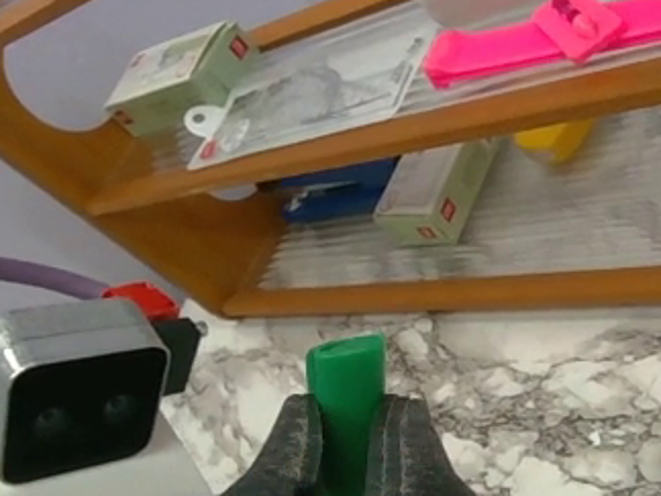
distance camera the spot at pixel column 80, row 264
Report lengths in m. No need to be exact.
0.79 m
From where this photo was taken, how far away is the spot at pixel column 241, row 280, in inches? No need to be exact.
29 in
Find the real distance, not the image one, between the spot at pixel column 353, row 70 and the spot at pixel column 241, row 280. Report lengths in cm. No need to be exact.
28 cm
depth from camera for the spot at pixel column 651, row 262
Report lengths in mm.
478 mm
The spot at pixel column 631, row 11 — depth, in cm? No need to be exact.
36 cm
